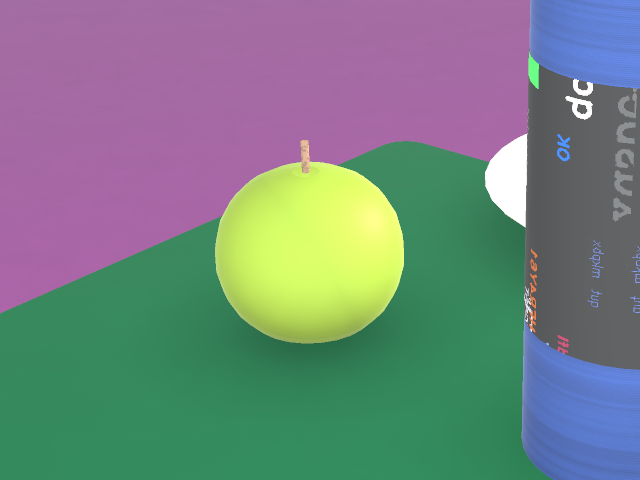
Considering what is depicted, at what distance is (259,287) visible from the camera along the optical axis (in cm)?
46.2

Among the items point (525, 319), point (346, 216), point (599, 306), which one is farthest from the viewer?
point (346, 216)

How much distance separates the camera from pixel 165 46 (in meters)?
3.198

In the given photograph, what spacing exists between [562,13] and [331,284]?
0.130 m

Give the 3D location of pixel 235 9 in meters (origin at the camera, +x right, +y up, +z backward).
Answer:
(-0.191, 0.520, -3.433)

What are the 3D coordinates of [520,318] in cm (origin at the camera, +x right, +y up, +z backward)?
(6.6, -2.6, -49.9)

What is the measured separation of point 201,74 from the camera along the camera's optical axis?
301.9cm

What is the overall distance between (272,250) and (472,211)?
0.466 ft

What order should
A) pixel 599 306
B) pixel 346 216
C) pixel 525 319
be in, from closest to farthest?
pixel 599 306, pixel 525 319, pixel 346 216

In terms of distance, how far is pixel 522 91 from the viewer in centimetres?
285.4

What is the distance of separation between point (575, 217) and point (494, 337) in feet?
0.384

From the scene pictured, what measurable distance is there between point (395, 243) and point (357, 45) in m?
2.712

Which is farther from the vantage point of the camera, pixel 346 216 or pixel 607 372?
pixel 346 216

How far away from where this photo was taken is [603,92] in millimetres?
359

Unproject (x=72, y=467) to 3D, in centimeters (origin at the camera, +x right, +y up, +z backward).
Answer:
(-7.0, -6.4, -42.8)

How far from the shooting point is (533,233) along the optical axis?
394 millimetres

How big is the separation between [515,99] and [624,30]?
2.490 meters

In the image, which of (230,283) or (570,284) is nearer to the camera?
(570,284)

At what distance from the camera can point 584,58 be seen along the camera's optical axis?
0.359 meters

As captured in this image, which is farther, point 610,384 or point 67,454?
point 67,454

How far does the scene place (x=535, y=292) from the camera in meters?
0.399

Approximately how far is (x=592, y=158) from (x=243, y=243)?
13.3cm

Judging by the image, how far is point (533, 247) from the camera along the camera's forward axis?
39.6 centimetres
